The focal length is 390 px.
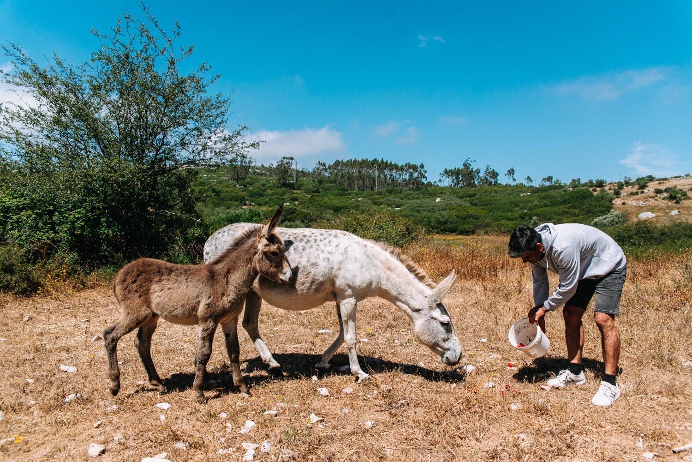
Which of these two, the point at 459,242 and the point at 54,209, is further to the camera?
the point at 459,242

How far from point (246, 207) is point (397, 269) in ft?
107

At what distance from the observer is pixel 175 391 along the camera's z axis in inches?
205

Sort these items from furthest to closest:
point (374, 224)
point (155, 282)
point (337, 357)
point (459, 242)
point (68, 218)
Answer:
point (459, 242) → point (374, 224) → point (68, 218) → point (337, 357) → point (155, 282)

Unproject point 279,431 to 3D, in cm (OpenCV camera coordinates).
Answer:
(-71, 215, 416)

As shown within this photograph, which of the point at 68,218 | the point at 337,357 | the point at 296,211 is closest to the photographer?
the point at 337,357

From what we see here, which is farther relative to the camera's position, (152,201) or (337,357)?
(152,201)

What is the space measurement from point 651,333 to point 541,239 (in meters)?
3.77

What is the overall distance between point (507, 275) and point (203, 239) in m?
10.9

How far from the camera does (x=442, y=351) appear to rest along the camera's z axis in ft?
18.7

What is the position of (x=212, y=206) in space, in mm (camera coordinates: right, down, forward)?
(-9884, -1816, 28781)

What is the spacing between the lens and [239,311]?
5328 mm

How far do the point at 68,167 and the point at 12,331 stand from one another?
6969 mm

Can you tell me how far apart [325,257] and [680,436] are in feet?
14.5

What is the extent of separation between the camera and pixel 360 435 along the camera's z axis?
4.12 metres

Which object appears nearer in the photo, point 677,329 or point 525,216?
point 677,329

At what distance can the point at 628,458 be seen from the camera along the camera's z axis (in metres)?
3.68

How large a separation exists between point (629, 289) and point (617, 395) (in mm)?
6403

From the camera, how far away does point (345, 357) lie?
6.79m

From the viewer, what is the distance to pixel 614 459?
12.0 feet

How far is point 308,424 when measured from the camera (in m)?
4.33

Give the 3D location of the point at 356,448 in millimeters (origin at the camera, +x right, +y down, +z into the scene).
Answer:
(104, 2176, 3873)

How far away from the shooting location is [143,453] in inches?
150
